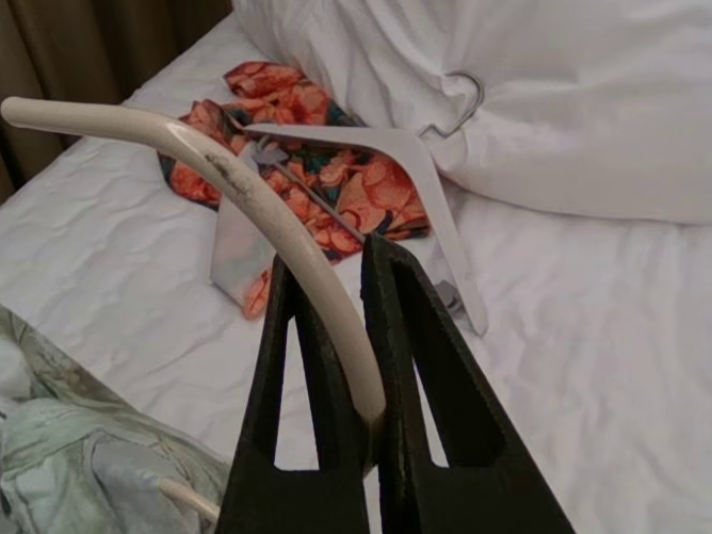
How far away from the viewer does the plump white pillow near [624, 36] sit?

~73.3 cm

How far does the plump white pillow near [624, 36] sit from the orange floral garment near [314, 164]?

~37.2 cm

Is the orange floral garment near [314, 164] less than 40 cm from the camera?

no

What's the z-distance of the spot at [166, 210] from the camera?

~86.9 cm

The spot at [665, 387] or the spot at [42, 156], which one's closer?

the spot at [665, 387]

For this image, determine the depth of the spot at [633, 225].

~84.4 cm

